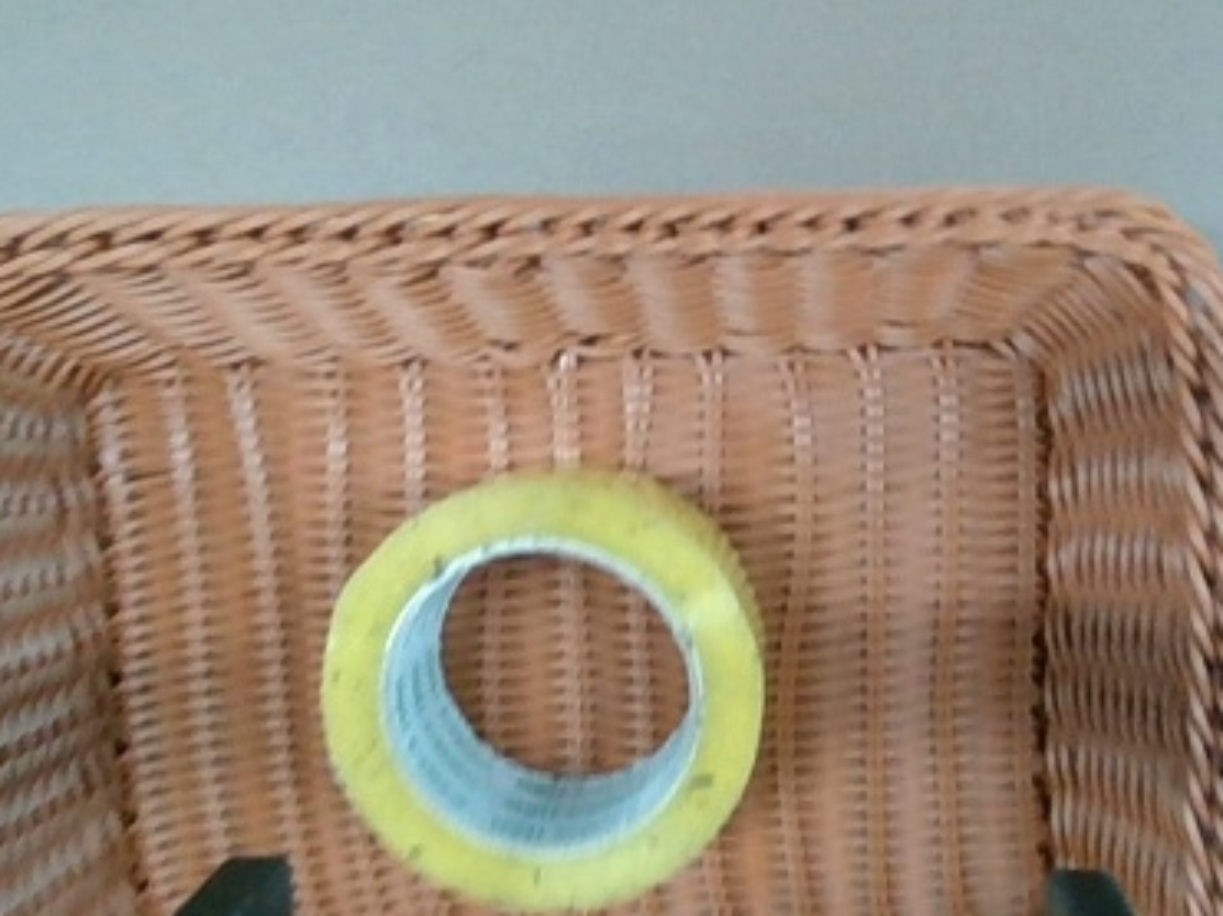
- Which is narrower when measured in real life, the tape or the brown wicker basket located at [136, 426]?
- the tape
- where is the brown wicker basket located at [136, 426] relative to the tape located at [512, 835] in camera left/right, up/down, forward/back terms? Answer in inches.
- left 4.5 in, up 4.2 in and forward 1.4 in
